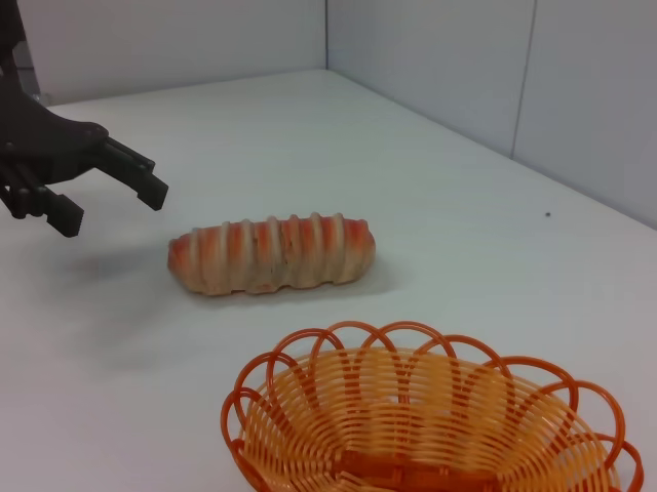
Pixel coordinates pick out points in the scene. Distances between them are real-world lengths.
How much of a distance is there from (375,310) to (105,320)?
178 mm

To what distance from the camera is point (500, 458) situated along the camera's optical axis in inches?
11.43

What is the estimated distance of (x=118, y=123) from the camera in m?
0.762

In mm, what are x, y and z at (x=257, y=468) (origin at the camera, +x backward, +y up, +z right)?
(-272, -96, -34)

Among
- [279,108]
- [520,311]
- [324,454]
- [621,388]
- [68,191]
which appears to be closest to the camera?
[324,454]

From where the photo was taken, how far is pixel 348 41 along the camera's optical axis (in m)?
0.886

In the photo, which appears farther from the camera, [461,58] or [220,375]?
[461,58]

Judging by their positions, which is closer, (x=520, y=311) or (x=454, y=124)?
(x=520, y=311)

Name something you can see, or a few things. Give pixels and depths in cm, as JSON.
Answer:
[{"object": "table", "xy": [412, 185], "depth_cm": 59.3}]

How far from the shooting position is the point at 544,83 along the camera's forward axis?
57.9cm

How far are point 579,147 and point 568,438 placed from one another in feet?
1.156

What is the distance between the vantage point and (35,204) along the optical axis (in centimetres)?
37.3

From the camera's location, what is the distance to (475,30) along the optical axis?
643 mm

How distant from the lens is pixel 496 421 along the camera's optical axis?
11.74 inches

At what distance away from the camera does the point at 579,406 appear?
13.21 inches

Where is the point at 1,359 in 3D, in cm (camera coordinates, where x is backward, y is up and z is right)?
(-37.8, -6.8, -20.1)

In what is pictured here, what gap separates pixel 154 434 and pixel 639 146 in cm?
42.4

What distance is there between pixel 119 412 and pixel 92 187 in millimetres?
321
